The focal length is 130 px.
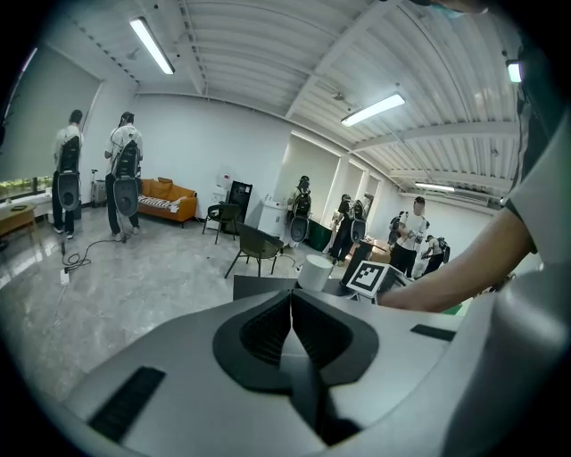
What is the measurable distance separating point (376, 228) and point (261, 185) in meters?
4.003

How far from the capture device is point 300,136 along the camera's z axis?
290.6 centimetres

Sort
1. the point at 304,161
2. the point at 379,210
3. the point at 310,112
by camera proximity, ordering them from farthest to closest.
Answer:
the point at 379,210 → the point at 304,161 → the point at 310,112

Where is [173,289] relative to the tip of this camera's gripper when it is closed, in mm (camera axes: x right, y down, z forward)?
(-1014, 531, 813)

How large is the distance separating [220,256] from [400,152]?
4.286 m

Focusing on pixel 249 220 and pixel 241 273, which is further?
pixel 249 220

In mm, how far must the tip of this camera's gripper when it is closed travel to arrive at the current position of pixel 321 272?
277

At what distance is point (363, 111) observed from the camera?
1432 millimetres

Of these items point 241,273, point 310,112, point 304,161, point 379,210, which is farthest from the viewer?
point 379,210

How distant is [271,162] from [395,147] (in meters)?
2.920

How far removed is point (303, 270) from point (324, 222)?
3.477m

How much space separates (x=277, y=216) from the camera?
8.906 ft

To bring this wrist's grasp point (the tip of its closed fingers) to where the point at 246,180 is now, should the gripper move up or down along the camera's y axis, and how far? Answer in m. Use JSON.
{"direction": "up", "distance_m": 0.999}

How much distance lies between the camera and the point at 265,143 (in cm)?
268.6

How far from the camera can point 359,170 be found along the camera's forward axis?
3.675 metres

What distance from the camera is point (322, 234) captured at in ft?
9.854

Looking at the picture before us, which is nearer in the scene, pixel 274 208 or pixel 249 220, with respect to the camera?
pixel 274 208

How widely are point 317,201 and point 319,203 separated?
0.120 metres

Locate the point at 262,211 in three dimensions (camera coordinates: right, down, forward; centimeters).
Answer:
(-46.0, -25.7, 258.1)

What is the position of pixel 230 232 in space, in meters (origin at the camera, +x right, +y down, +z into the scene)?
(-1.122, 0.166, 2.591)

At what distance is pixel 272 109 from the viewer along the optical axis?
2346mm

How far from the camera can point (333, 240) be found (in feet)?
9.676

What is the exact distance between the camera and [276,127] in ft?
8.691

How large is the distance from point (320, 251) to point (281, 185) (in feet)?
6.001

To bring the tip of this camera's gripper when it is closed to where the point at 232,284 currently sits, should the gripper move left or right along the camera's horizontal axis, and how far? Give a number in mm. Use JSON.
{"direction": "left", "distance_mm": 580}

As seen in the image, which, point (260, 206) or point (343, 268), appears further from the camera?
point (260, 206)

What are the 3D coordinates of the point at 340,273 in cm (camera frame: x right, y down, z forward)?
(97.4, 89.4, 226.5)
